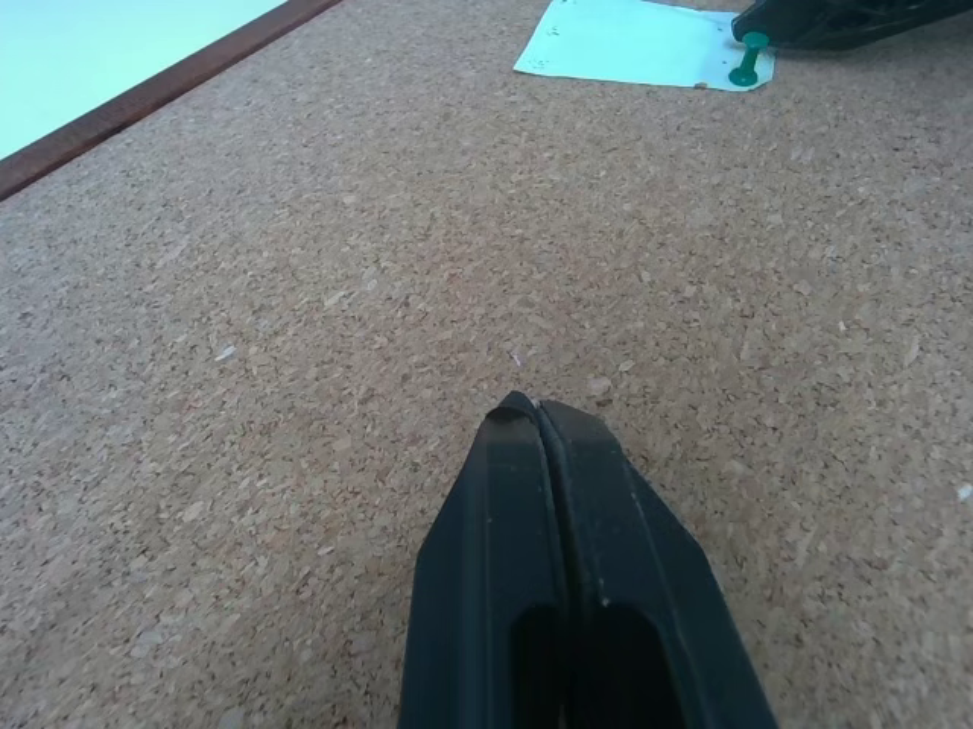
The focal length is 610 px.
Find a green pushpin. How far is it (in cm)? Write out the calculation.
Pixel: (745, 75)
Edges: (740, 86), (759, 33)
Span in pixels = √((759 - 740)² + (86 - 33)²) = 56 px
Actual span ≈ 1.7 cm
Depth = focal length · actual span / span in pixels = 610 · 1.7 / 56 = 18.5 cm
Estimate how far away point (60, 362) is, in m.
0.13
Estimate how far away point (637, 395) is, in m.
0.11
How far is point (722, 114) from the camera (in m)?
0.16
